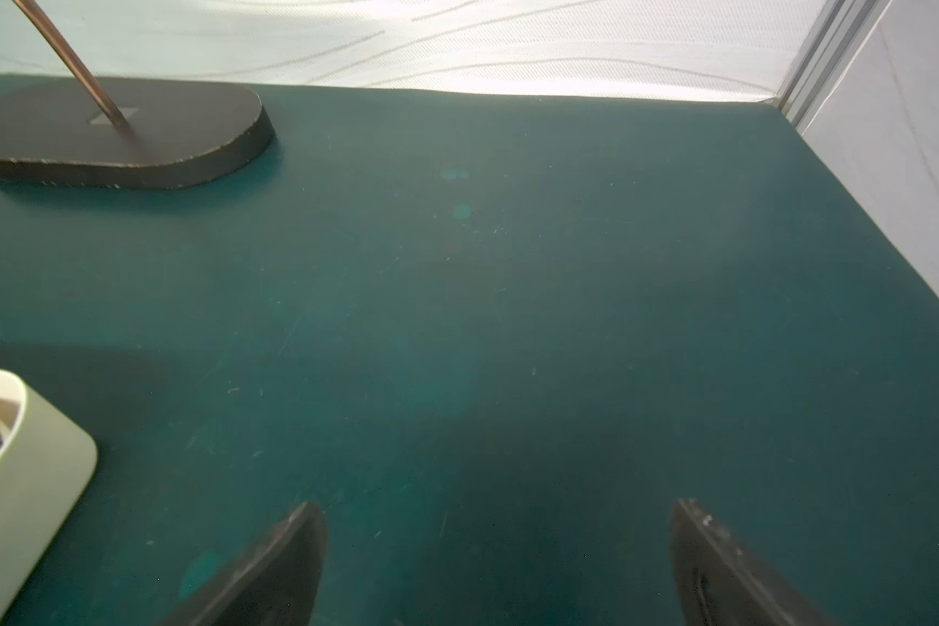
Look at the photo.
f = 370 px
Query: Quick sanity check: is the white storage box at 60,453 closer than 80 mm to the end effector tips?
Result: Nope.
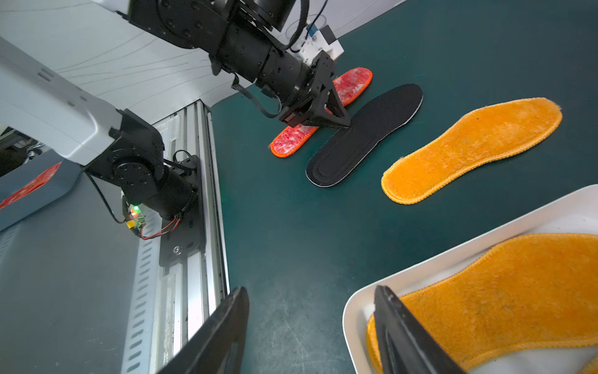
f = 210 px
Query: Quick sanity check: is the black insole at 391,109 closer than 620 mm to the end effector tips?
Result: Yep.
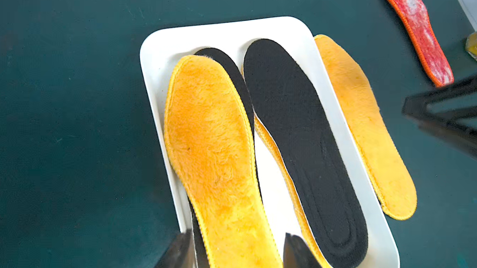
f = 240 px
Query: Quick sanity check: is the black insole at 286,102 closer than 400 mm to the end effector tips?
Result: Yep.
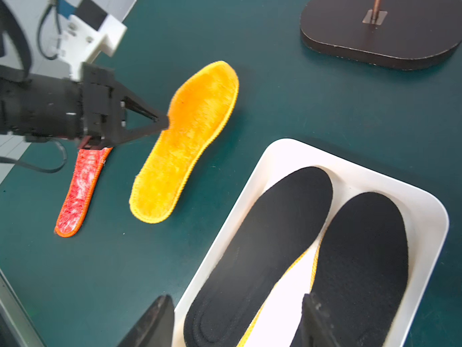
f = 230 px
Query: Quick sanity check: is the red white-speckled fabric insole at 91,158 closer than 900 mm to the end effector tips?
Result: Yep.
